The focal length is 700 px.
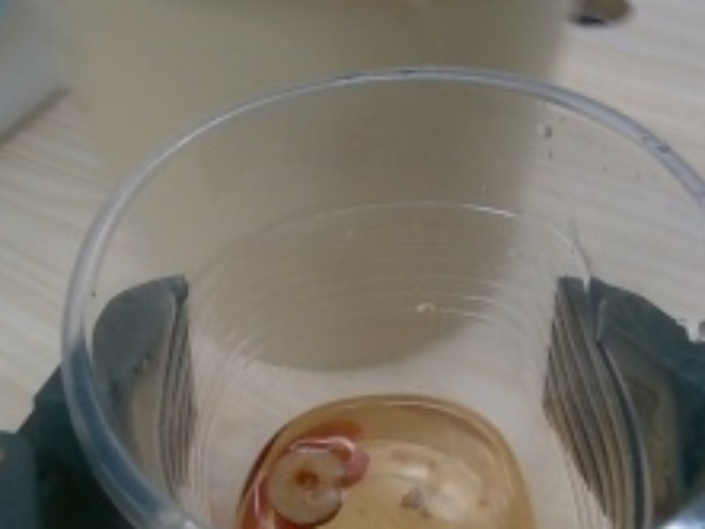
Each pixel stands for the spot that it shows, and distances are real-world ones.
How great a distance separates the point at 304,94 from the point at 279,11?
0.083 feet

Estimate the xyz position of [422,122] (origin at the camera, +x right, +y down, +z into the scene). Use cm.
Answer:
(1.2, -2.4, 11.8)

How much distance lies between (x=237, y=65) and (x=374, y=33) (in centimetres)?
3.7

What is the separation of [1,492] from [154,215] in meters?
0.053

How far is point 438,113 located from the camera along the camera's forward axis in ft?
0.384

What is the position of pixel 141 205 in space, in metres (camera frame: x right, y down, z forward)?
(-0.032, -0.009, 0.102)

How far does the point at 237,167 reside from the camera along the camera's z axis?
0.380 feet

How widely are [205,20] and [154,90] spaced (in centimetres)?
2.7

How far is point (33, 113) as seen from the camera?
0.316 m

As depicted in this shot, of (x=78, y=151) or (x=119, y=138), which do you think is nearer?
(x=119, y=138)

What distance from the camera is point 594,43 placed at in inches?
13.88

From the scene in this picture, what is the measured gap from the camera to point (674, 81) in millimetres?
327

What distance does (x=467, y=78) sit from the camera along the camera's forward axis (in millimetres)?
112

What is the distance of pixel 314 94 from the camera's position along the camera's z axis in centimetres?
11.2

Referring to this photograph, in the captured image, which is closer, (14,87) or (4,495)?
(4,495)

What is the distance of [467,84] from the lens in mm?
113

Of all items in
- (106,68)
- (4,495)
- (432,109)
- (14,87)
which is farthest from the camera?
(14,87)

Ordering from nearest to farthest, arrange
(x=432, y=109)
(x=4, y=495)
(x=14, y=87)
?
(x=4, y=495)
(x=432, y=109)
(x=14, y=87)

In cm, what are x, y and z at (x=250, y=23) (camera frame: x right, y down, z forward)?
(-1.9, -4.6, 13.1)

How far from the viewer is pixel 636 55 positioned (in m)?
0.342

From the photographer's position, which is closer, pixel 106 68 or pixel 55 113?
pixel 106 68

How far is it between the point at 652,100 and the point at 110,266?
28.6 centimetres
